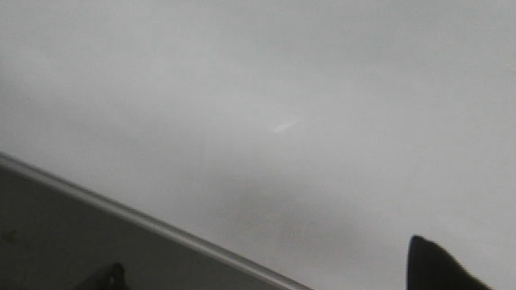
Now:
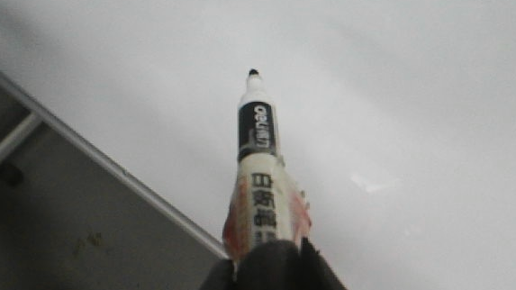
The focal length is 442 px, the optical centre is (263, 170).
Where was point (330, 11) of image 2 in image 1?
out of view
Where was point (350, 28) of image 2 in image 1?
out of view
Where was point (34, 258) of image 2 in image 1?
out of view
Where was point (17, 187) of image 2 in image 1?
out of view
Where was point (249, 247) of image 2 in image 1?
moved
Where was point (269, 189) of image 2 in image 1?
moved
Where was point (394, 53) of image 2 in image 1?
out of view
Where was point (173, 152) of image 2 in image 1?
[28, 108]
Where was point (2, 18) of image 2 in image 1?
out of view
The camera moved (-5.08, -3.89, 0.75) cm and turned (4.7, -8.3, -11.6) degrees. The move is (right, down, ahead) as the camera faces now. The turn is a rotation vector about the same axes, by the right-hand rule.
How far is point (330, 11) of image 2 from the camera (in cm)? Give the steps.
Same point in image 1: out of view, so can't triangulate
Estimated depth ≈ 27.3 cm
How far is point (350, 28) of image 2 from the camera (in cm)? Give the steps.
Same point in image 1: out of view, so can't triangulate
Estimated depth ≈ 27.0 cm
